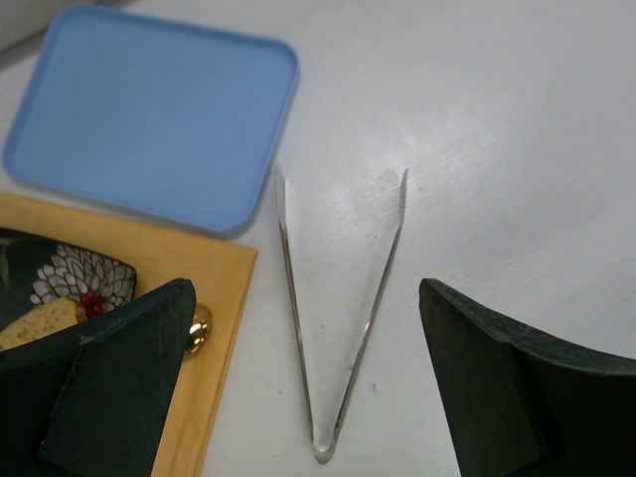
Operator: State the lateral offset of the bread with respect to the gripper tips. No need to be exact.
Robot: Left: 257 mm
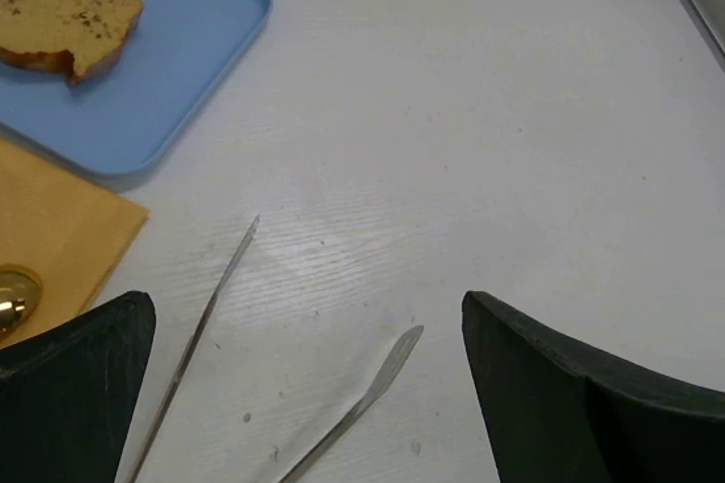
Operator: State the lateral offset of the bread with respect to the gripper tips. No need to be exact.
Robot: Left: 179 mm
